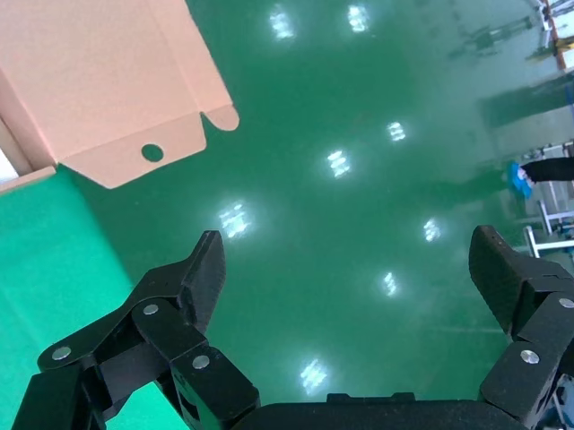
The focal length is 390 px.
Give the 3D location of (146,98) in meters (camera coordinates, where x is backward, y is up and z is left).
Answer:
(-0.446, 0.128, 0.153)

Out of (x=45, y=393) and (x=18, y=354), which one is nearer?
(x=45, y=393)

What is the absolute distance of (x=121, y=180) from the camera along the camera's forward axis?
1.359 ft

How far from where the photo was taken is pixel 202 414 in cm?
7.7

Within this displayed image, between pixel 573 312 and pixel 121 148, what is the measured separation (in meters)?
0.418

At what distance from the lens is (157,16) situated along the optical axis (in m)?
0.471

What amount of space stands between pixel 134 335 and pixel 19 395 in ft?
1.257

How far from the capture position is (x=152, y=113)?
44.7 centimetres

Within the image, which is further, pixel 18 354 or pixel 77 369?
pixel 18 354

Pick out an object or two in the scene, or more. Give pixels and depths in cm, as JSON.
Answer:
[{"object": "lid", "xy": [92, 81], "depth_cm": 41.0}]

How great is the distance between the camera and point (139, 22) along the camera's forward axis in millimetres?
454

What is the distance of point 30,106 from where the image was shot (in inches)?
14.69

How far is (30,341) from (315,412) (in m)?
0.429

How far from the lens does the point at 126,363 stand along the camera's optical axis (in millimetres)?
98

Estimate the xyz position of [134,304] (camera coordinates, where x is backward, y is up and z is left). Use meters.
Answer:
(-0.109, -0.024, 0.041)

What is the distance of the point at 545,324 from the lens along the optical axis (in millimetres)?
84

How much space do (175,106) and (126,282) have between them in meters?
0.214

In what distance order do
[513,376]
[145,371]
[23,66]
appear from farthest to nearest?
[23,66] > [145,371] > [513,376]
